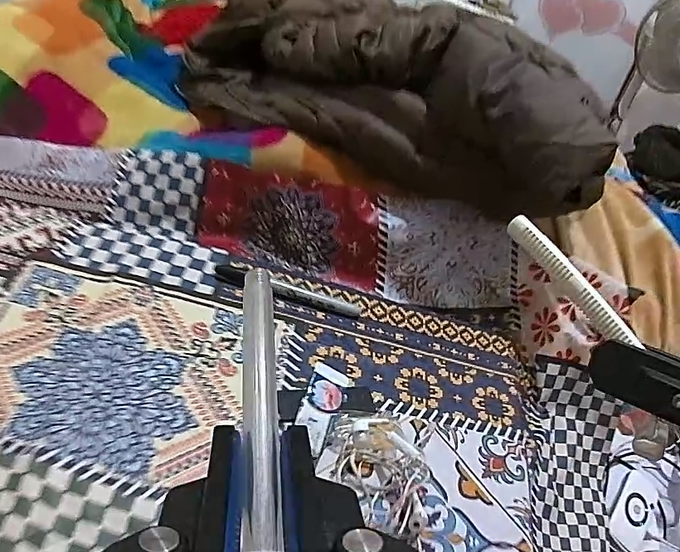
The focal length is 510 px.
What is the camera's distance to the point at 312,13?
2.017 ft

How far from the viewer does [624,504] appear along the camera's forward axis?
0.48 m

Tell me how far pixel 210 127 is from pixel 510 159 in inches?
14.44

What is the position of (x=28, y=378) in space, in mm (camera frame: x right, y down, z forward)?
(-222, 72, 311)

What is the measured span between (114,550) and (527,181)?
1.515ft

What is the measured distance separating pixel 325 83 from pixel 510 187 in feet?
0.77

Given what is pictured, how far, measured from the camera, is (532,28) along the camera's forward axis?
1.94 m

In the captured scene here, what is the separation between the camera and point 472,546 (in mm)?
315

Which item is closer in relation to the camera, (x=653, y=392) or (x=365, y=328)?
(x=653, y=392)

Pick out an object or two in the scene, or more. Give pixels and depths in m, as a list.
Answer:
- small tube (330, 390): 0.365 m
- grey marker (305, 297): 0.442 m
- brown jacket (413, 88): 0.515 m
- pen (261, 394): 0.123 m

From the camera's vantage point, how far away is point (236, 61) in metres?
0.65

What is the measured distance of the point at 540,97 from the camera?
17.28 inches

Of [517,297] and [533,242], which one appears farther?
[517,297]

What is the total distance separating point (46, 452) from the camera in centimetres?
27.2

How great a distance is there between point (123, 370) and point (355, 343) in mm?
190

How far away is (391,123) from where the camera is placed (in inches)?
20.37

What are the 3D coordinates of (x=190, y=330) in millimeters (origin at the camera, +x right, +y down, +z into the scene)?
(-117, 42, 387)

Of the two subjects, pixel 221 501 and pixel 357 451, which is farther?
pixel 357 451
